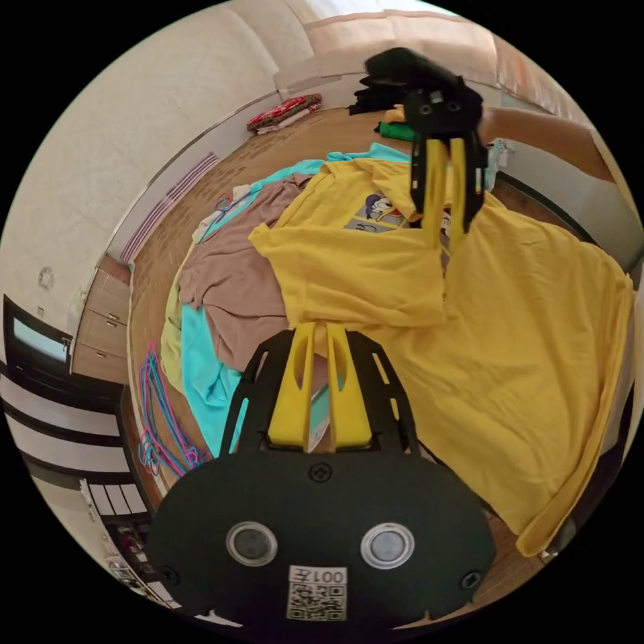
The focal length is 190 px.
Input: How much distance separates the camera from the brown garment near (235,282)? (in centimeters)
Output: Looks like 35.0cm.
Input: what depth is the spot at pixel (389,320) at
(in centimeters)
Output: That's 20.0cm.
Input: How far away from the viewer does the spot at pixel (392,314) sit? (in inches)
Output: Somewhere near 7.8in.
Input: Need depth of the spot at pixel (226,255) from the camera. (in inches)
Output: Close to 16.0in.
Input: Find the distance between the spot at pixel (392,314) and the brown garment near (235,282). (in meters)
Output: About 0.309m.
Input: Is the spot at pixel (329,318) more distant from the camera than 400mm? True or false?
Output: false
